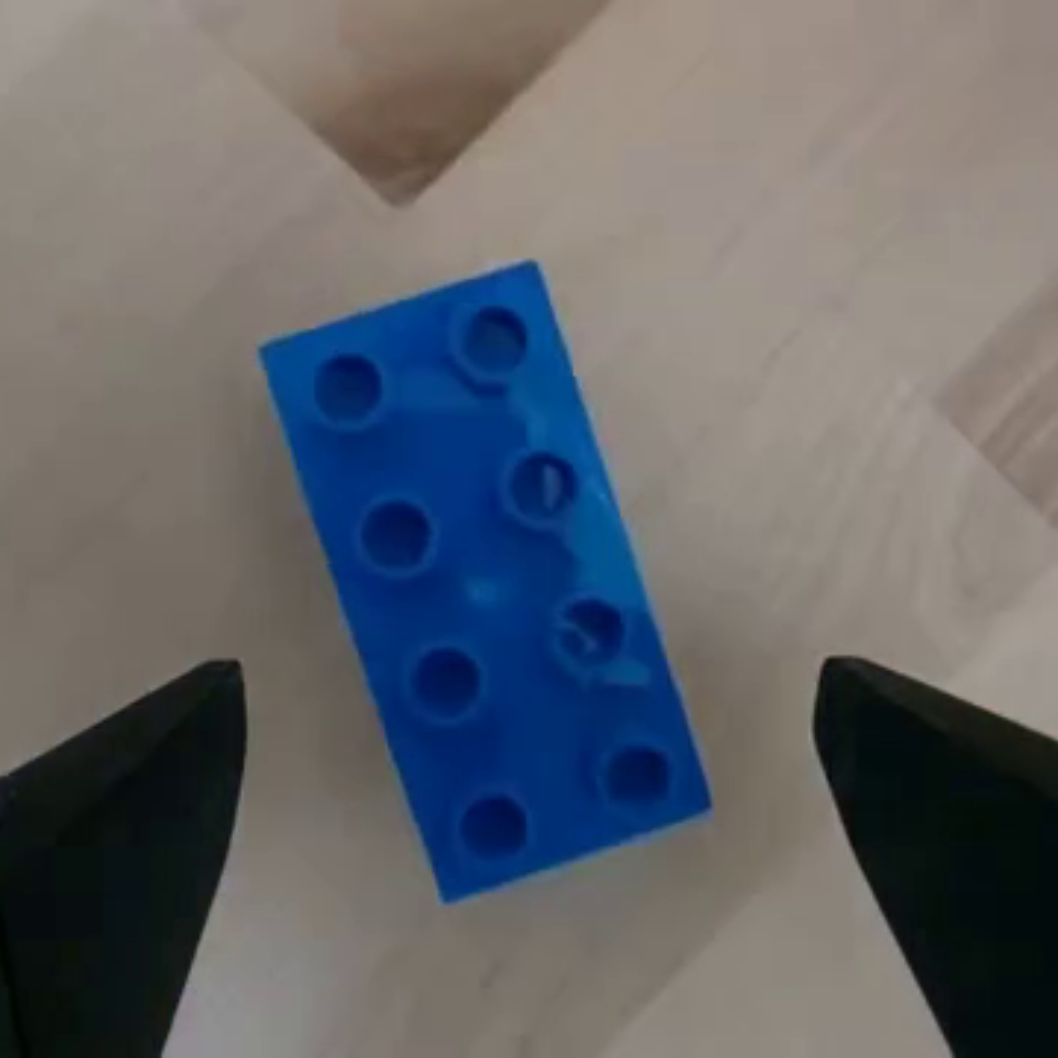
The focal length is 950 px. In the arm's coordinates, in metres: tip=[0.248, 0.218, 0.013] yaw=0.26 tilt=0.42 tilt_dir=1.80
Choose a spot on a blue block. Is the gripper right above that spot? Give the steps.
Blue block: pixel (486, 577)
Going straight down, the gripper lands at: (525, 699)
Error right in the image ≈ -0.005 m
Error up in the image ≈ 0.014 m
Image right, in the arm's axes = (cos(yaw), sin(yaw)) = (cos(0.26), sin(0.26)) = (0.966, 0.257)
Image up, in the arm's axes = (-sin(yaw), cos(yaw)) = (-0.257, 0.966)
Move = error right × image right + error up × image up = -0.005 × (0.966, 0.257) + 0.014 × (-0.257, 0.966) = (-0.008, 0.012) m
Goal = tip + move = (0.248, 0.218) + (-0.008, 0.012) = (0.240, 0.230) m
Length of the move = √((-0.008)² + 0.012²) = 0.014 m
Lined up (within 0.02 m)? 0.014 < 0.02, so yes
